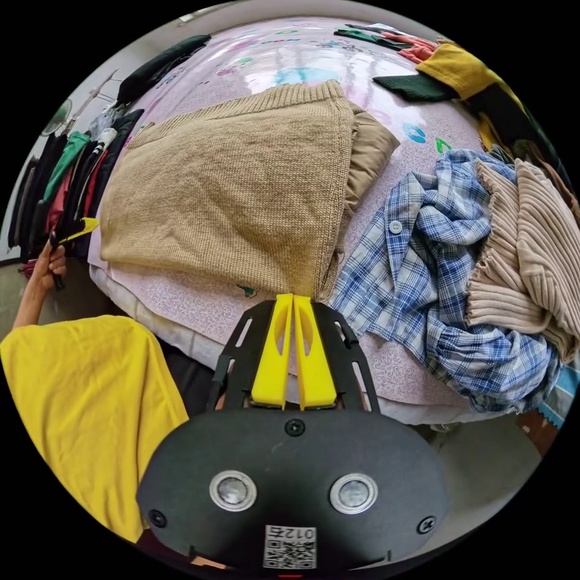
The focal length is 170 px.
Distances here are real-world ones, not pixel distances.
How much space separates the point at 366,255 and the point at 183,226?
28.1cm

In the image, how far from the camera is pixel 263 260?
22.4 centimetres

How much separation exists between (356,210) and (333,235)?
0.261 ft

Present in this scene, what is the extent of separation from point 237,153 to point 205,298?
0.230 m

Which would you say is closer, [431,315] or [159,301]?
[431,315]

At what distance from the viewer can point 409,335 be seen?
216mm

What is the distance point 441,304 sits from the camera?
183 mm

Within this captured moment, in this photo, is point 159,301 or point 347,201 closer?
point 347,201

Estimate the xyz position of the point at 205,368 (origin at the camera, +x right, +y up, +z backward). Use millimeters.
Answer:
(-171, -144, -297)

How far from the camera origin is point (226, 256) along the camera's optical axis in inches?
9.04

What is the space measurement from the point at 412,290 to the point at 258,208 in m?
0.232

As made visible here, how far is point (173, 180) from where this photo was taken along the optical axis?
0.206 metres

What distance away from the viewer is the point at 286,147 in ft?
0.566

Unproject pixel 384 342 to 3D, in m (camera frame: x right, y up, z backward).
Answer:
(0.143, -0.070, -0.229)

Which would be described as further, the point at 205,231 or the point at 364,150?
the point at 205,231

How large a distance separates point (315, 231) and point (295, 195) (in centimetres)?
5.3

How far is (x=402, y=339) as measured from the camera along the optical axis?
0.222 metres

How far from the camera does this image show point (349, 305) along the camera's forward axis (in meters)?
0.219

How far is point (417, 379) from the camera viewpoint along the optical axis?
0.217m

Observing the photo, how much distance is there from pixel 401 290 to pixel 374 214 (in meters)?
0.115

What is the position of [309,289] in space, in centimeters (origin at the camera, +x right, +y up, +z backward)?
(2.2, 0.8, -20.2)
